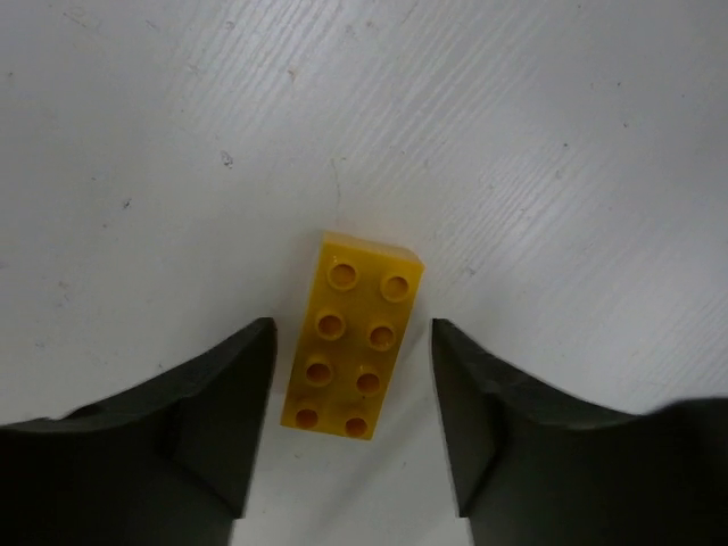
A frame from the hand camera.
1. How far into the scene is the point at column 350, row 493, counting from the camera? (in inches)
The point at column 350, row 493 sits about 7.0 inches away.
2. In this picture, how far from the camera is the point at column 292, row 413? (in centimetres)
It's roughly 14.2 centimetres from the lens.
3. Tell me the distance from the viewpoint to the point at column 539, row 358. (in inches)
Roughly 6.6 inches from the viewpoint.
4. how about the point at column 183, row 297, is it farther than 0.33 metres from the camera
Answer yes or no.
No.
